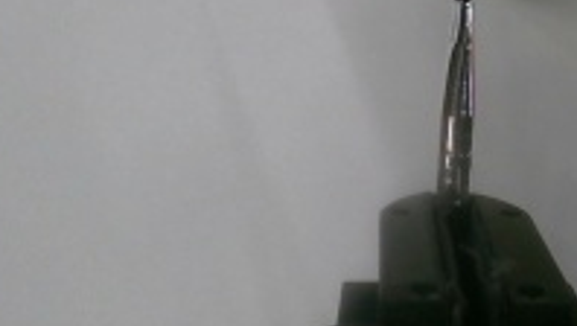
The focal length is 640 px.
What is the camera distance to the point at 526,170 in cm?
18.2

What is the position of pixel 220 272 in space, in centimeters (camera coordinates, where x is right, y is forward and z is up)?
(-1.9, 18.6, -3.2)

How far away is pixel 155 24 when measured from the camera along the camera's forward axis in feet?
0.667

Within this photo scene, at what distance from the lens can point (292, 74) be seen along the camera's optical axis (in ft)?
0.642

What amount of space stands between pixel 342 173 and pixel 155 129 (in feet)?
0.185

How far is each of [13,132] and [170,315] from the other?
7.1 centimetres

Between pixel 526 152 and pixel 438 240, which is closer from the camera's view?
pixel 438 240

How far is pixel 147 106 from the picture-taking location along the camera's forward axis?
19.8cm

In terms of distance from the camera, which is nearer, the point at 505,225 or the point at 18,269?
the point at 505,225

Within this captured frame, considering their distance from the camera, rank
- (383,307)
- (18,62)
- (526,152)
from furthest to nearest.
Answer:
(18,62)
(526,152)
(383,307)

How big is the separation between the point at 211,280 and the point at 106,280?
30 millimetres

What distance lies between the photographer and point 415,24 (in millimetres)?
195

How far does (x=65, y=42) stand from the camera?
20.5cm

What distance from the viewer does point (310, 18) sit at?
199mm

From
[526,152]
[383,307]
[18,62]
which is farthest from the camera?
[18,62]

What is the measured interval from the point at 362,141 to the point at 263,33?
45 mm

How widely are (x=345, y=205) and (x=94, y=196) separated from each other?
73 millimetres

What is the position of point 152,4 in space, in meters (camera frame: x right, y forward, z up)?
(-0.040, 0.205, 0.047)

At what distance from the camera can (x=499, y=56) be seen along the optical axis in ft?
0.624

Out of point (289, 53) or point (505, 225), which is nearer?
point (505, 225)

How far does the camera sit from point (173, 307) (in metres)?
0.185

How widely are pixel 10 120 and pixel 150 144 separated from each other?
0.042 meters

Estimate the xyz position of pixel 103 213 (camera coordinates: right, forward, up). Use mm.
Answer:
(-52, 193, -15)
